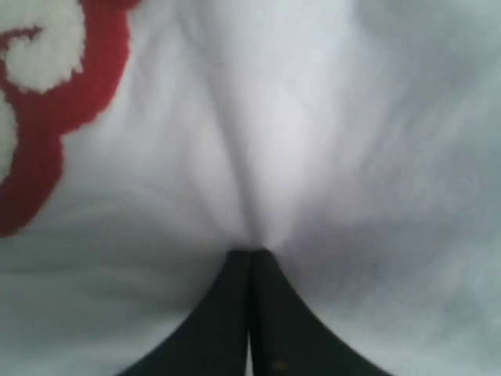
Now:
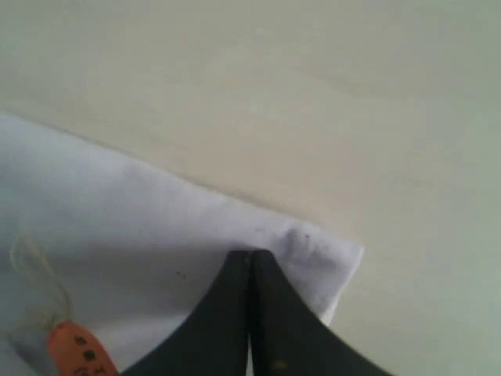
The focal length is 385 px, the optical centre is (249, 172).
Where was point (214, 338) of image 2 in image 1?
on the gripper
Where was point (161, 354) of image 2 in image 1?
on the gripper
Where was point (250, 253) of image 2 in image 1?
on the gripper
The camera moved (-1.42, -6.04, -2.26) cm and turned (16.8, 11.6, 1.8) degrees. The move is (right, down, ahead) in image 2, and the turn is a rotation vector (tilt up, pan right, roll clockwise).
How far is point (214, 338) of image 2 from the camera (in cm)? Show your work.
Match in image 1: it moves with the camera, so can't triangulate
Depth by eye ≈ 7.2 cm
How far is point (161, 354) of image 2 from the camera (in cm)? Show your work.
Match in image 1: it moves with the camera, so can't triangulate
Depth by eye ≈ 6.6 cm
